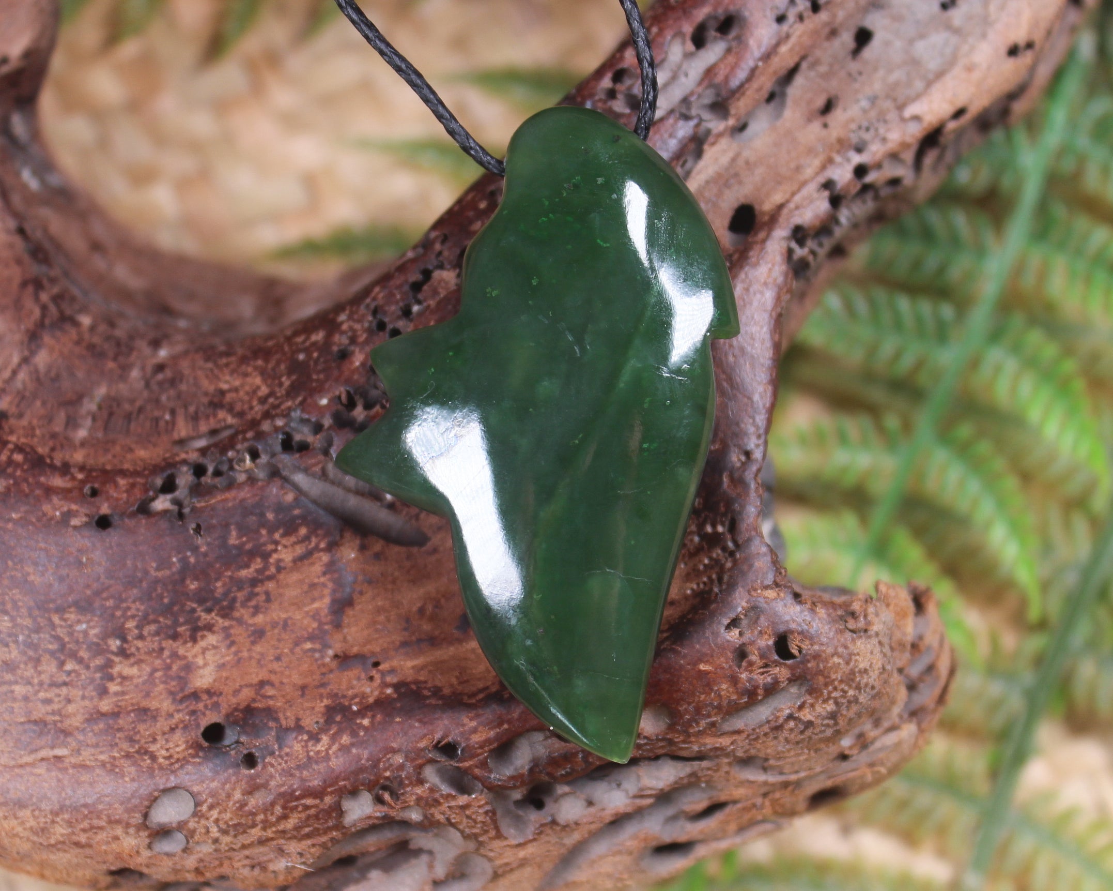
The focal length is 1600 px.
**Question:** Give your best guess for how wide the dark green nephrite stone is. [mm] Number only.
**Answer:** 28

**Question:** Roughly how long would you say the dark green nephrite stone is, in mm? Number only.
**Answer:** 55

